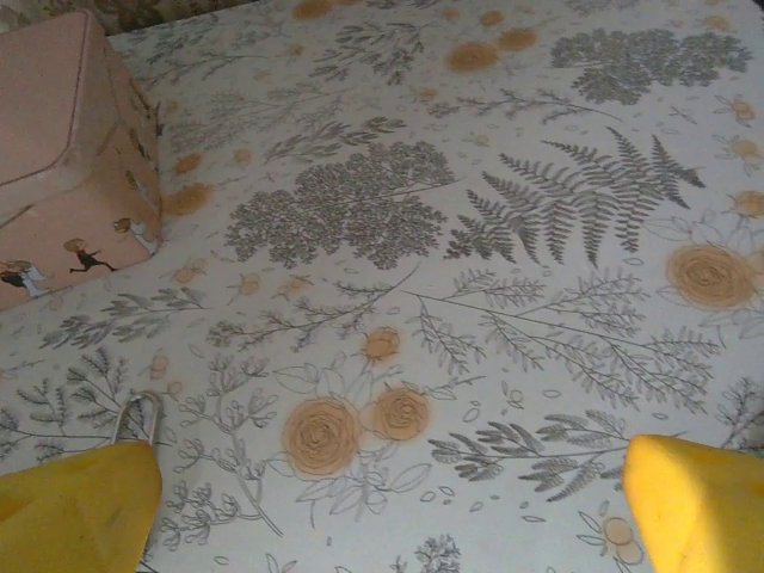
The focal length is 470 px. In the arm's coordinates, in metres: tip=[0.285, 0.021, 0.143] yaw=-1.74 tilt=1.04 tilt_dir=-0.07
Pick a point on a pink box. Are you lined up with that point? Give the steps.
Pink box: pixel (60, 156)
Spot straight below the gripper: (441, 534)
Error right in the image ≈ -0.178 m
Error up in the image ≈ 0.170 m
Image right, in the arm's axes = (cos(yaw), sin(yaw)) = (cos(-1.74), sin(-1.74)) = (-0.168, -0.986)
Image up, in the arm's axes = (-sin(yaw), cos(yaw)) = (0.986, -0.168)
Move = error right × image right + error up × image up = -0.178 × (-0.168, -0.986) + 0.170 × (0.986, -0.168) = (0.198, 0.147) m
Target = tip + move = (0.285, 0.021) + (0.198, 0.147) = (0.483, 0.168) m
Length of the move = √(0.198² + 0.147²) = 0.247 m
Lined up (within 0.02 m)? 0.247 ≥ 0.02, so no
